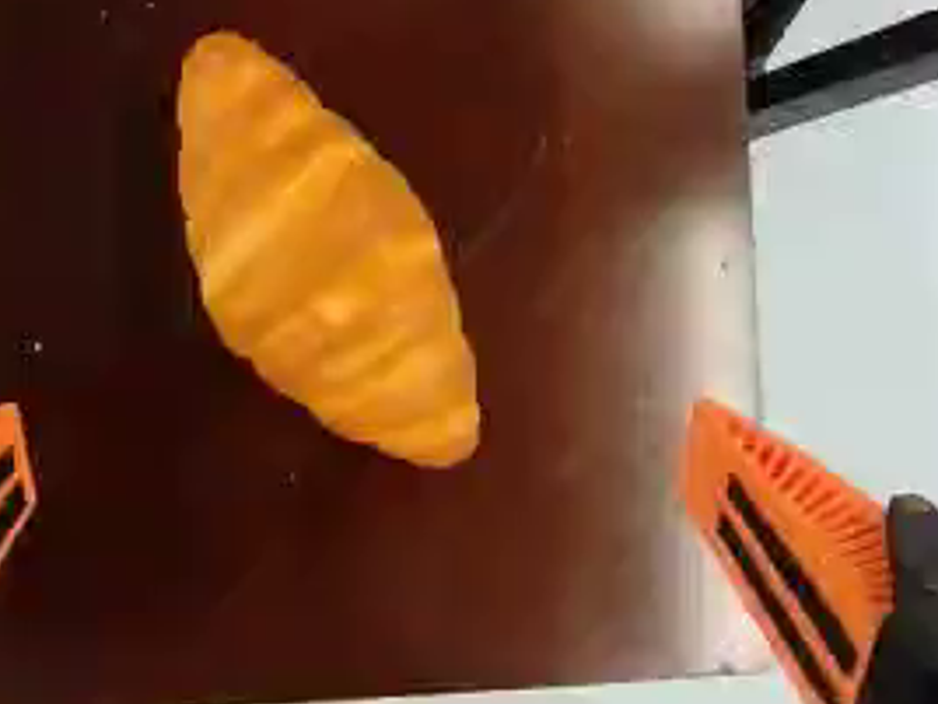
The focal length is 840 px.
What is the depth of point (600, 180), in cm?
28.8
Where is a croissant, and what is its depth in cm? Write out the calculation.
Position in the image: (316, 257)
Endpoints: (180, 125), (477, 423)
Size in the image = √((477 - 180)² + (423 - 125)²) = 421 px
Real size ≈ 12.0 cm
Depth = focal length × real size / size in the image = 840 × 12.0 / 421 = 23.9 cm
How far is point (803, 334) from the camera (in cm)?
110.7
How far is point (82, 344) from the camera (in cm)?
24.7
